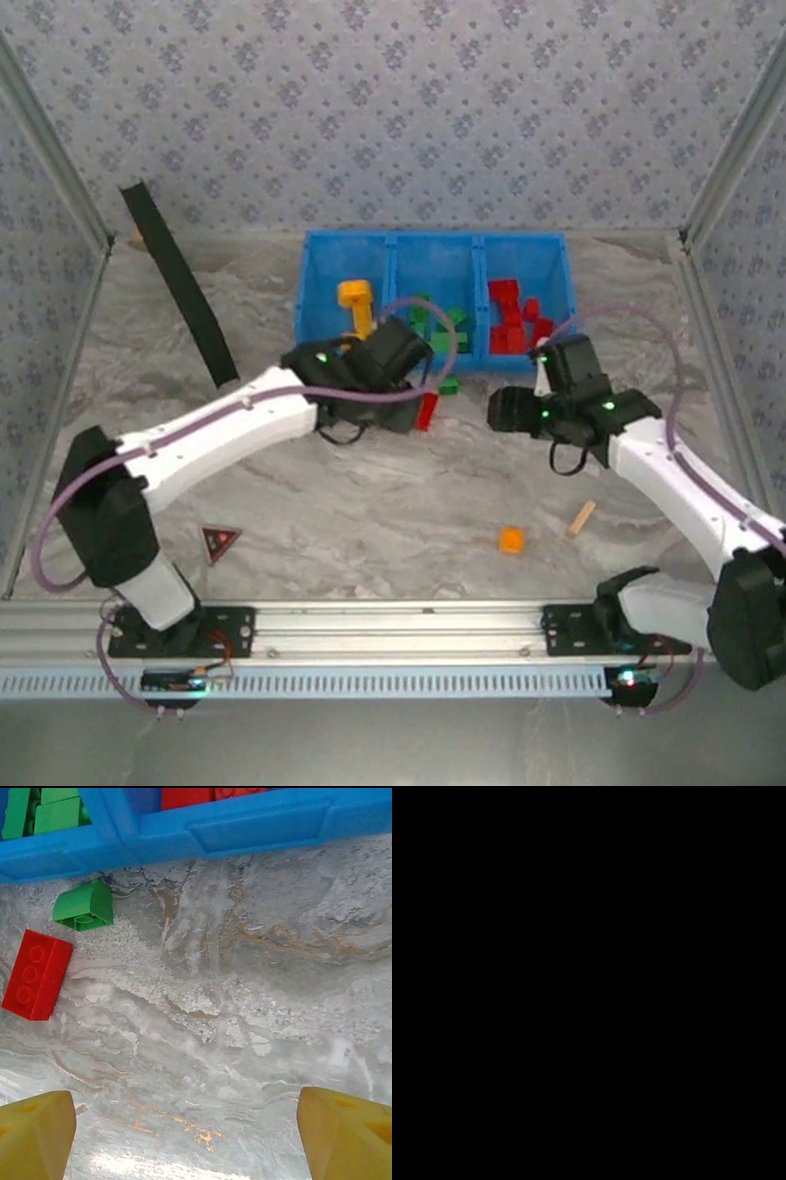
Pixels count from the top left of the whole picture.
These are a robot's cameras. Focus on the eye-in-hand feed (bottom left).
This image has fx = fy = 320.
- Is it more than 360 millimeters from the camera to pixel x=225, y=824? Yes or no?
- No.
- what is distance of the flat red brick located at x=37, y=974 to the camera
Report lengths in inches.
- Estimated at 9.1 inches.
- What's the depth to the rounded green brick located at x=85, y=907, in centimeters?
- The camera is 21.5 centimeters from the rounded green brick located at x=85, y=907.
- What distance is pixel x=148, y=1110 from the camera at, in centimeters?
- Its depth is about 22.1 centimeters.
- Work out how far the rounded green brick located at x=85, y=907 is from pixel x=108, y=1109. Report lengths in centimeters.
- I'd say 14.6 centimeters.
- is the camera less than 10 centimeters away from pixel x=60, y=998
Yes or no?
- No.
